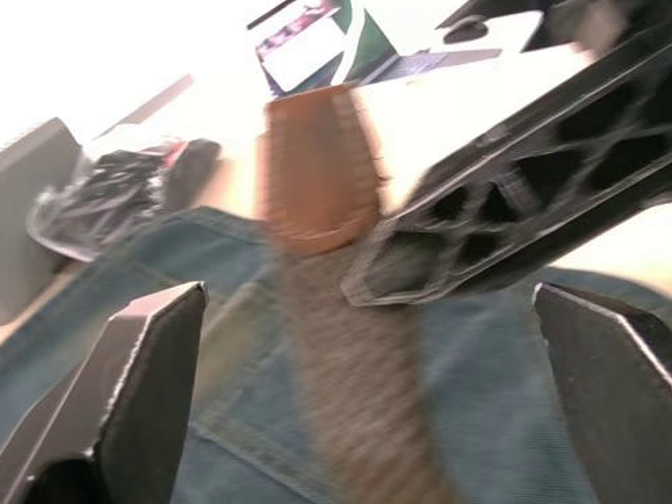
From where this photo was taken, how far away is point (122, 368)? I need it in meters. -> 0.067
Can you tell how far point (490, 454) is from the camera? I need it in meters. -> 0.205
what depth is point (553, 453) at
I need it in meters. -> 0.194
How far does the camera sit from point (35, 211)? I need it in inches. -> 17.1
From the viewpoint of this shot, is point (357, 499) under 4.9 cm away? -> No
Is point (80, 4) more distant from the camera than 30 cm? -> Yes
